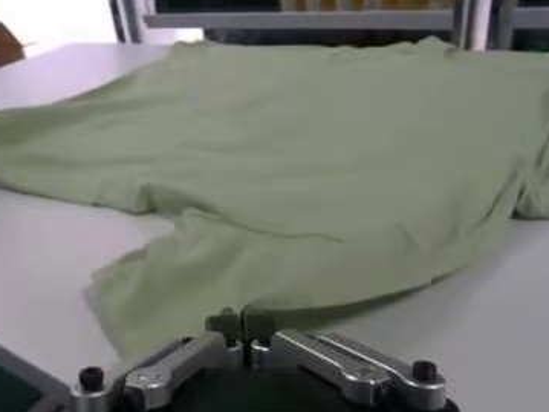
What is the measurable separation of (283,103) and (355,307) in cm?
30.7

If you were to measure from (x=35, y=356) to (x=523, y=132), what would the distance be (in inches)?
15.50

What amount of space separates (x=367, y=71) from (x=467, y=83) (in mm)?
112

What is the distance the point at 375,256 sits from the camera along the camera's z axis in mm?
305

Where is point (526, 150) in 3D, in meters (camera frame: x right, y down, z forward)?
(0.190, -0.042, 0.402)

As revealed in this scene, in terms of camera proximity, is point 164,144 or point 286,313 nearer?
point 286,313

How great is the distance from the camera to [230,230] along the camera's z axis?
338 mm

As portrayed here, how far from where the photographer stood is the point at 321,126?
0.482 m

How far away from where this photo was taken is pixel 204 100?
579 millimetres

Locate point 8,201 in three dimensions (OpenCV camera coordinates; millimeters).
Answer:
(-234, -4, 425)

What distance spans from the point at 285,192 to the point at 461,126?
175mm

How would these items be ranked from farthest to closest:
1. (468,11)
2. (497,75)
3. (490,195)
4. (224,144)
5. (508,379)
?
(468,11) > (497,75) > (224,144) > (490,195) > (508,379)

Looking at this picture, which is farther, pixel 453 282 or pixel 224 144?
pixel 224 144

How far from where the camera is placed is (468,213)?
13.53 inches

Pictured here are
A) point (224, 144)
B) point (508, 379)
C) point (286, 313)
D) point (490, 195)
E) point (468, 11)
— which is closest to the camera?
point (508, 379)

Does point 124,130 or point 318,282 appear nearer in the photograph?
point 318,282

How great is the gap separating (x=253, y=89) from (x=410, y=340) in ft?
1.305

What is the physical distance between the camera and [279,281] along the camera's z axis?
11.38 inches

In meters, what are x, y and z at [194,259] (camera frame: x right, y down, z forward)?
(-0.049, 0.032, 0.304)

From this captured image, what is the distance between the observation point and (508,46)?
108.5cm

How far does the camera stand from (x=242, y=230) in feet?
1.115

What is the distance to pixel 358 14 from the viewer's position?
1.190m

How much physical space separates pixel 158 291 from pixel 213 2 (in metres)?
1.273
